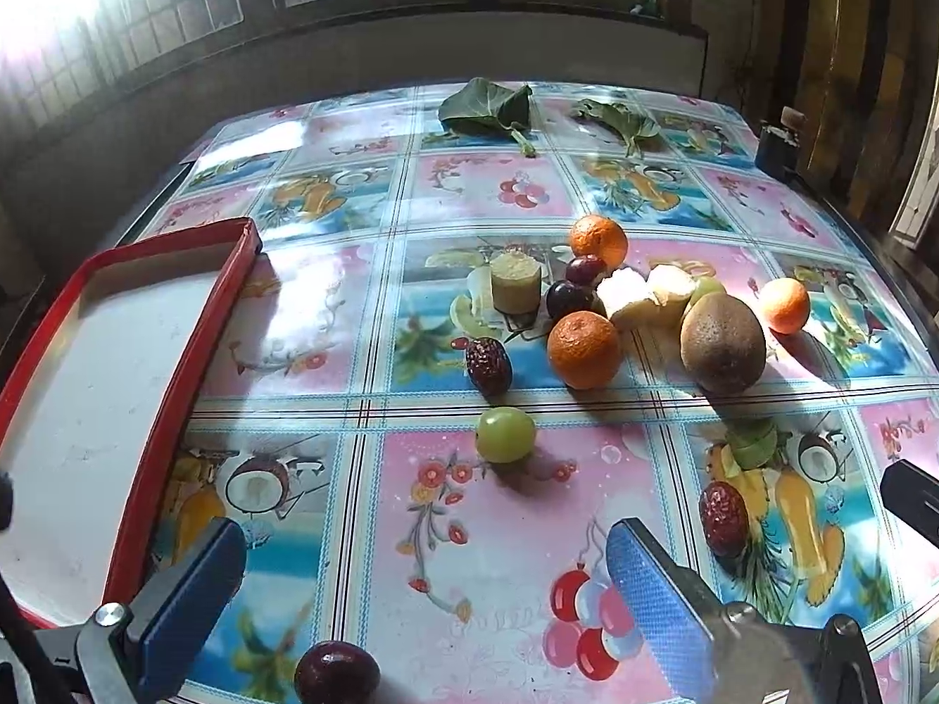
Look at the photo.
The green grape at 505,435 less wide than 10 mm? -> No.
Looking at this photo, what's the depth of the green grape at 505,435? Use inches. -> 6.8 in.
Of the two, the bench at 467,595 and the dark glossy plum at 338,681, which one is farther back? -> The bench.
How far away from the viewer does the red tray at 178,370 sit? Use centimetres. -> 19.9 cm.
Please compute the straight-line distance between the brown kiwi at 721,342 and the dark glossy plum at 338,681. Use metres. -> 0.210 m.
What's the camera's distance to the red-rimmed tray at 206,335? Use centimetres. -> 22.5 cm.
